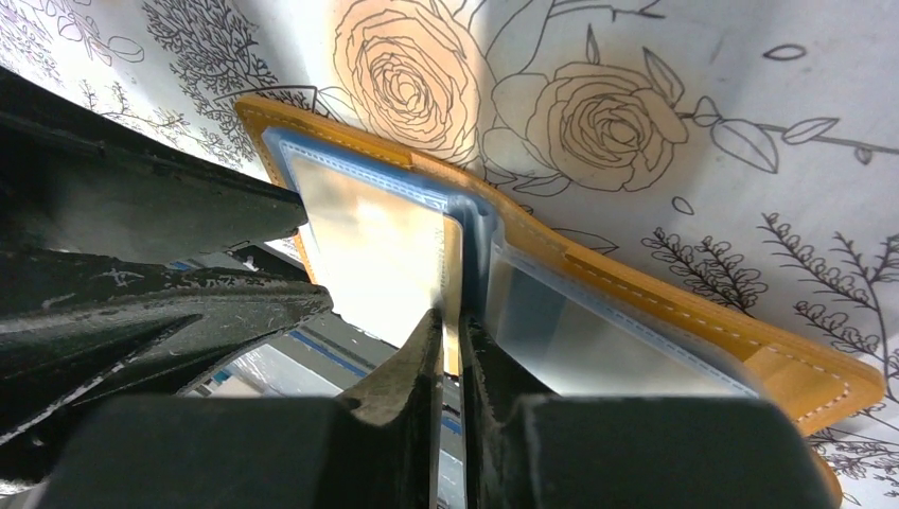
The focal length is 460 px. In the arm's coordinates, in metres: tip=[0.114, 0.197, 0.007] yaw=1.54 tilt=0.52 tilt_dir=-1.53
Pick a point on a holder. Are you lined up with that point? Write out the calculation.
Holder: pixel (657, 302)
Going straight down, the gripper lands at: (459, 303)
Error right in the image ≈ 0.051 m
Error up in the image ≈ 0.048 m
Image right, in the arm's axes = (cos(yaw), sin(yaw)) = (cos(1.54), sin(1.54)) = (0.031, 1.000)
Image up, in the arm's axes = (-sin(yaw), cos(yaw)) = (-1.000, 0.031)
Move = error right × image right + error up × image up = 0.051 × (0.031, 1.000) + 0.048 × (-1.000, 0.031) = (-0.046, 0.052) m
New position = tip + move = (0.114, 0.197) + (-0.046, 0.052) = (0.068, 0.249) m
Length of the move = √((-0.046)² + 0.052²) = 0.069 m
Lined up (within 0.02 m)? 0.069 ≥ 0.02, so no
